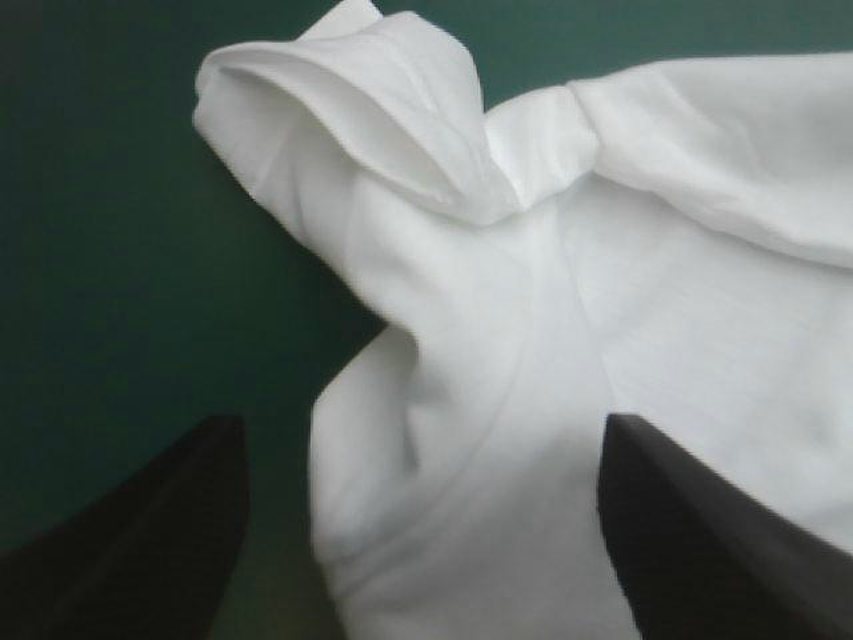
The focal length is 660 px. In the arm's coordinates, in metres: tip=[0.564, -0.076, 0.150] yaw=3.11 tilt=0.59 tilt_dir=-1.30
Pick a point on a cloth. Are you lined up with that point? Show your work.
Cloth: at (627, 240)
Where the gripper would land: (454, 452)
Error right in the image ~ 0.044 m
Error up in the image ~ 0.053 m
Image right, in the arm's axes = (cos(yaw), sin(yaw)) = (cos(3.11), sin(3.11)) = (-1.000, 0.032)
Image up, in the arm's axes = (-sin(yaw), cos(yaw)) = (-0.032, -1.000)
Move = error right * image right + error up * image up = 0.044 * (-1.000, 0.032) + 0.053 * (-0.032, -1.000) = (-0.046, -0.052) m
Target = tip + move = (0.564, -0.076) + (-0.046, -0.052) = (0.518, -0.128) m
Distance to move = sqrt((-0.046)**2 + (-0.052)**2) = 0.069 m
Lined up (within 0.02 m)? 0.069 >= 0.02, so no
